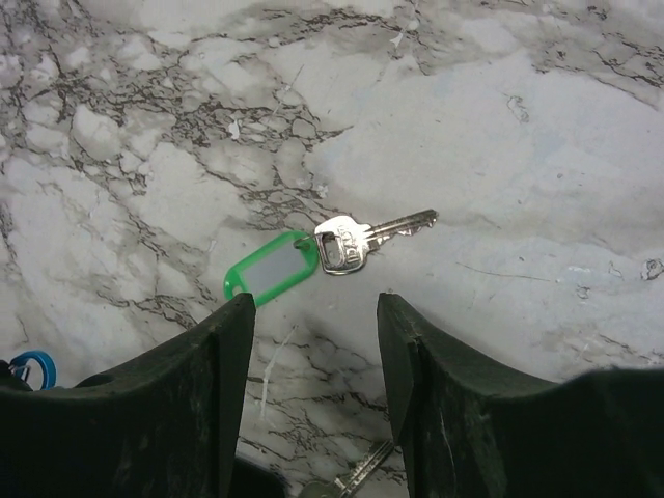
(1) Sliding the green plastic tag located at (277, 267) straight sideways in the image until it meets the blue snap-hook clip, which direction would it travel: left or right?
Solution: left
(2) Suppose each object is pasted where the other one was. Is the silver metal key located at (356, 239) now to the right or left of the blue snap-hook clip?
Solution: left
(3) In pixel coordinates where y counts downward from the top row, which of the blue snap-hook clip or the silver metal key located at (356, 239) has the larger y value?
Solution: the blue snap-hook clip
